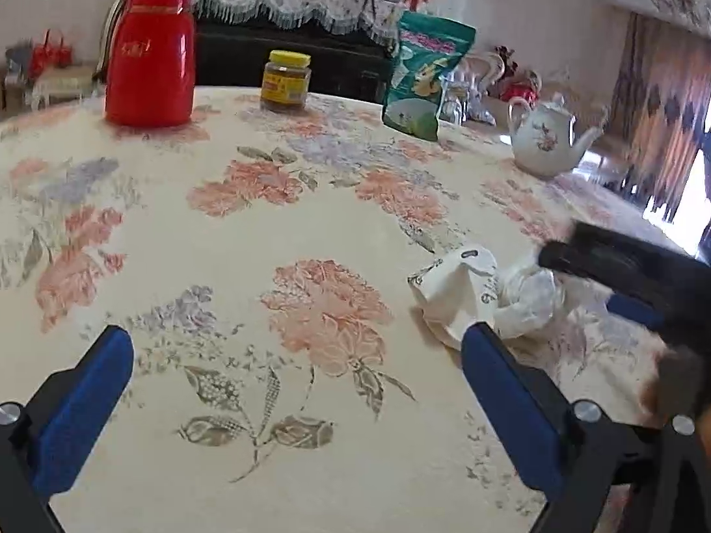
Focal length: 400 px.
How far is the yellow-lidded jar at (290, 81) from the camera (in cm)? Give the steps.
Real span ≈ 8.4 cm
Endpoints: (263, 78), (308, 84)
Apparent span = √((308 − 263)² + (84 − 78)²) = 45 px
Depth = focal length × real span ÷ apparent span = 400 × 8.4 ÷ 45 = 74.7 cm
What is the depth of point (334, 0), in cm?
230.6
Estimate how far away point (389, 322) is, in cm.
26.4
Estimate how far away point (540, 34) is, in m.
3.41
